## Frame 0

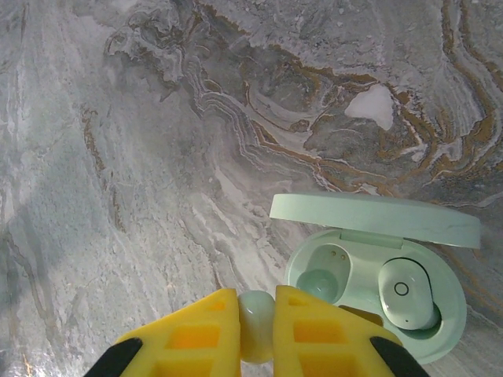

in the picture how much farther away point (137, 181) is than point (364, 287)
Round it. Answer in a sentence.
Point (137, 181) sits 10 centimetres further back.

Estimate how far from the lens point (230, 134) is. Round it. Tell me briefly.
Depth: 17 centimetres.

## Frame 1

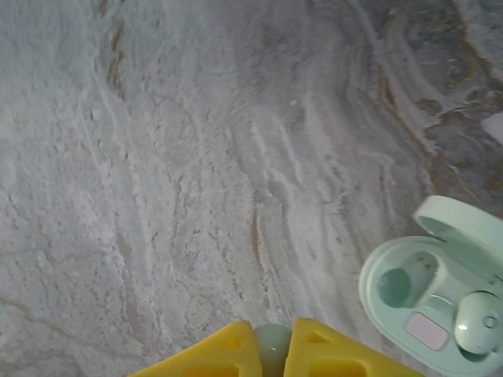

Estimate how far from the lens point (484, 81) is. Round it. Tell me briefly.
About 15 centimetres.

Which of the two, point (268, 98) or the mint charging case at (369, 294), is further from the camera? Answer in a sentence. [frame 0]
Point (268, 98), it's more distant.

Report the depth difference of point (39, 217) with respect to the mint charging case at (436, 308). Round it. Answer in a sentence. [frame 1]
Point (39, 217) is 4 centimetres farther back.

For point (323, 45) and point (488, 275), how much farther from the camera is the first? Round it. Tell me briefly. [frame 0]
Around 5 centimetres, I think.

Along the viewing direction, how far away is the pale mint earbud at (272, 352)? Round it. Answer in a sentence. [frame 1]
The pale mint earbud at (272, 352) sits about 8 centimetres away.

